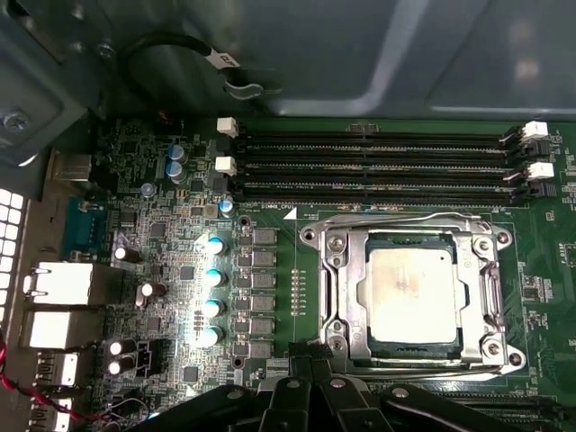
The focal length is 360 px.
> How far back from the lens is point x=343, y=125?
[a] 7in
[b] 4in
[a] 7in
> If I'm looking through this camera, how far away is the silver-topped square cpu seen at x=413, y=293?
[a] 32in
[b] 19in
[c] 11in
[d] 6in
[d] 6in
> Estimate the camera's range to point x=436, y=337.
[a] 6in
[b] 26in
[c] 3in
[d] 13in
[a] 6in
> What's the range from the camera to point x=105, y=341?
[a] 14in
[b] 6in
[b] 6in
> What's the distance from my viewpoint to point x=158, y=405?
[a] 4in
[b] 1in
[c] 6in
[d] 2in
[c] 6in
> Using depth, how far is point x=436, y=337 from point x=105, y=341?
[a] 6in
[b] 3in
[c] 2in
[d] 12in
[a] 6in
